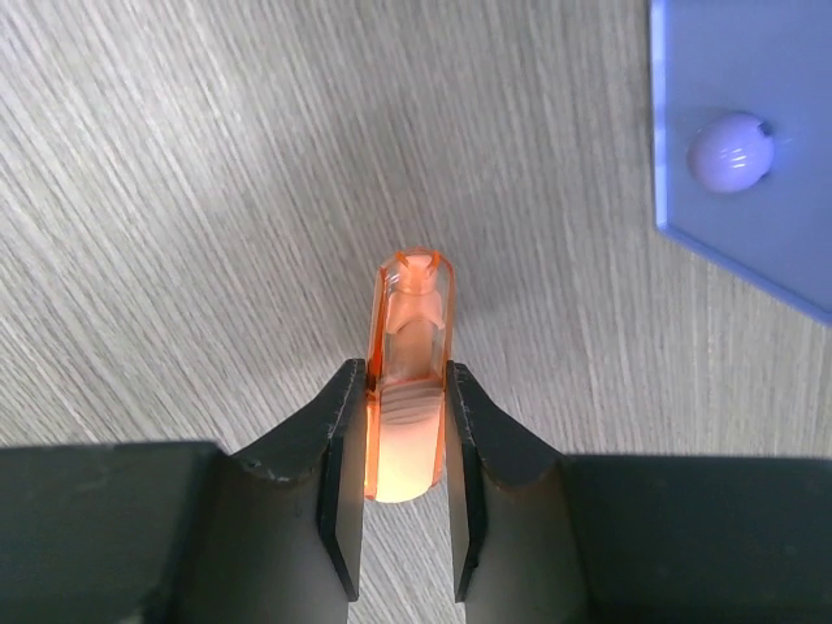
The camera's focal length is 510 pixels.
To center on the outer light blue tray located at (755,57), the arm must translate right.
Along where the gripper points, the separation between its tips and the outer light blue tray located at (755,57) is 0.04 m.
